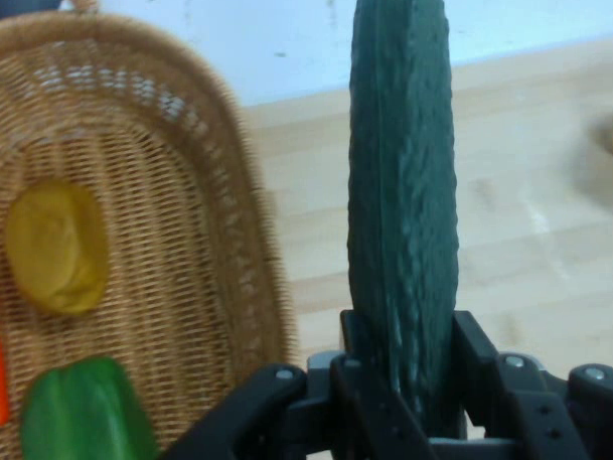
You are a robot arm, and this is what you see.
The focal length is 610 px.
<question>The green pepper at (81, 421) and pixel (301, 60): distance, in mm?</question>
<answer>302mm</answer>
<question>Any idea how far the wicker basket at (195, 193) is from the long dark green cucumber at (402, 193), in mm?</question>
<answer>294mm</answer>
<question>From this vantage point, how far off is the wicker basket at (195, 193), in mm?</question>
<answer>432mm</answer>
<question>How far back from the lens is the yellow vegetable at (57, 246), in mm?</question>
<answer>370mm</answer>
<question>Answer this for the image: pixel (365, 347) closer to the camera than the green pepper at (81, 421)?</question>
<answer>Yes</answer>
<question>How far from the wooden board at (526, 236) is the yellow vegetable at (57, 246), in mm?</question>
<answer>309mm</answer>
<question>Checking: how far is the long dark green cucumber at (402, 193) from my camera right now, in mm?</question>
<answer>157mm</answer>
